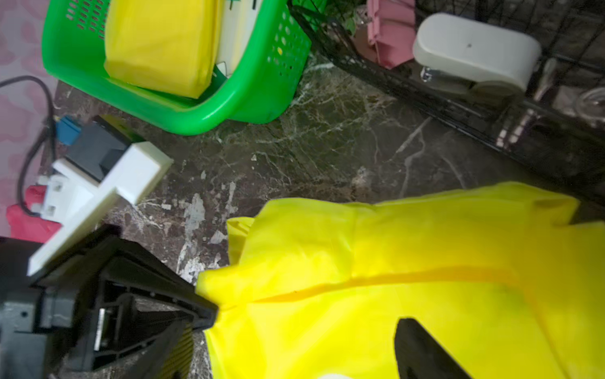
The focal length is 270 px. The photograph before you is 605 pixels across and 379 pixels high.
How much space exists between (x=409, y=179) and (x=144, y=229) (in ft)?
1.030

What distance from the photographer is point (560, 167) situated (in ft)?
0.538

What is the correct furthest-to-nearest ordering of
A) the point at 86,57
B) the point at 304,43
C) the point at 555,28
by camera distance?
1. the point at 86,57
2. the point at 304,43
3. the point at 555,28

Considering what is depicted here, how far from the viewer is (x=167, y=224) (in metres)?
0.316

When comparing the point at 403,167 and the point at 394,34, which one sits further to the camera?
the point at 403,167

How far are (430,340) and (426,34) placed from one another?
147 mm

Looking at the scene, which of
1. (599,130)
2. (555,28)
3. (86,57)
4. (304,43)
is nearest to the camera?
(599,130)

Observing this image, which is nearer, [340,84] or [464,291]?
[464,291]

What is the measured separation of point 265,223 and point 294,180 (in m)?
0.060

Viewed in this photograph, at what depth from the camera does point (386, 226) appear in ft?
0.558

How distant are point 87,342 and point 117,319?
0.017 m

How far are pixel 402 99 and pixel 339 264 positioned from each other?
0.122 metres

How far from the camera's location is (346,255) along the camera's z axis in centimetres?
17.3

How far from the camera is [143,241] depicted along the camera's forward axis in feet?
1.089

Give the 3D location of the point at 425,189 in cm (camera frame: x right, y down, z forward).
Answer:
(8.6, 0.0, 19.5)

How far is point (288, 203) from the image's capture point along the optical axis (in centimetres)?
20.1

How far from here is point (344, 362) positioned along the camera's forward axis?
0.175 metres

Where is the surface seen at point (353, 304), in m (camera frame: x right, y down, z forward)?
(0.031, 0.066, 0.170)

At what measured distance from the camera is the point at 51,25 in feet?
1.043

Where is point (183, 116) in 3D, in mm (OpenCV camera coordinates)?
(-79, -45, 175)

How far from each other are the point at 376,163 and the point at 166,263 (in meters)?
0.255

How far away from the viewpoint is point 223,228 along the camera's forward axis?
0.903 ft

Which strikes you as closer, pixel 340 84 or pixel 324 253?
pixel 324 253
